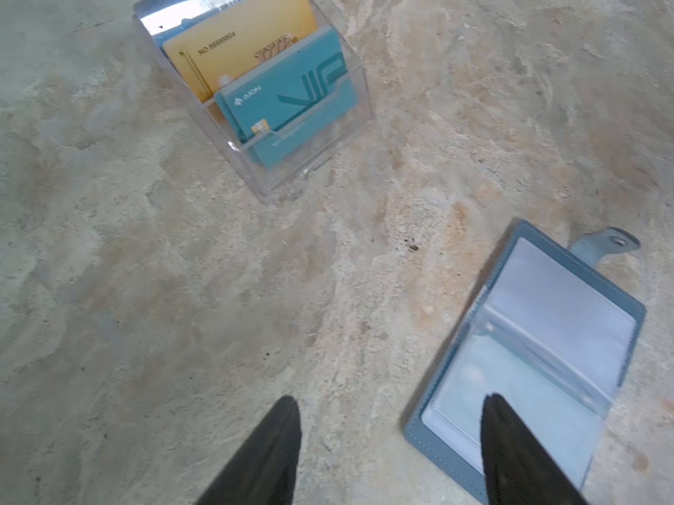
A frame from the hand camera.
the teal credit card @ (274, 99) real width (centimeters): 5.8
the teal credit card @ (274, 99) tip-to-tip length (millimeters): 88
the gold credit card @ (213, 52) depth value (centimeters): 22.1
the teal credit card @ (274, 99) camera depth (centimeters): 23.4
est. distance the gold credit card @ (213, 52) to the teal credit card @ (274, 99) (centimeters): 4.3
